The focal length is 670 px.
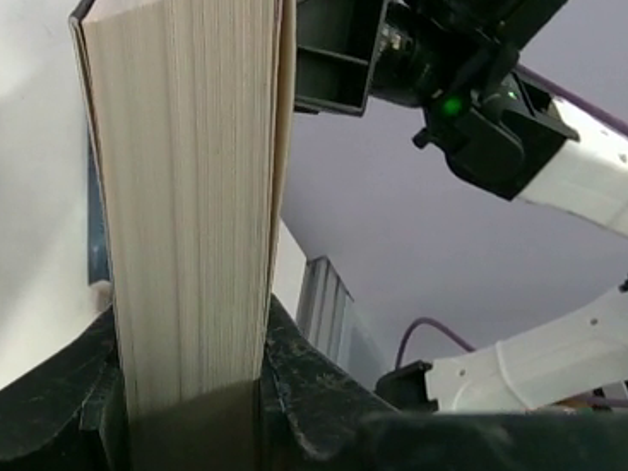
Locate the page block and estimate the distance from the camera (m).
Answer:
(190,148), 0.080 m

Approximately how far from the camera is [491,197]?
2.835 feet

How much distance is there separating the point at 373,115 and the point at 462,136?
1.374 ft

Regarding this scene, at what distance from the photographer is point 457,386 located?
2.042ft

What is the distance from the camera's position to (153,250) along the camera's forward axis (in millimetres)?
84

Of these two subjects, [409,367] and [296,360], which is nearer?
[296,360]

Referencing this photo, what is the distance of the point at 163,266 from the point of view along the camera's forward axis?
0.086 m

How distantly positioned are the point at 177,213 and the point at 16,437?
0.105 ft

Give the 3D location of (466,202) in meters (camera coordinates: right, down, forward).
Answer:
(0.188, -0.041, 0.872)

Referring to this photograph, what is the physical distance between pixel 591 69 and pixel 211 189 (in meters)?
0.734

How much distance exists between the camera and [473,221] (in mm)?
885

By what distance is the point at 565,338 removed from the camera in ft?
1.925

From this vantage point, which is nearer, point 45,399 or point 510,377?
point 45,399

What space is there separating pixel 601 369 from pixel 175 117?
0.561 metres

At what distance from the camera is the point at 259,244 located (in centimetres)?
8.8

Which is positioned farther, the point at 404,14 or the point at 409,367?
the point at 409,367

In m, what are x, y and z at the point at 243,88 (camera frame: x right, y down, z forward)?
(-0.008, -0.017, 0.078)

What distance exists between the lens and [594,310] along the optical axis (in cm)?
58.6
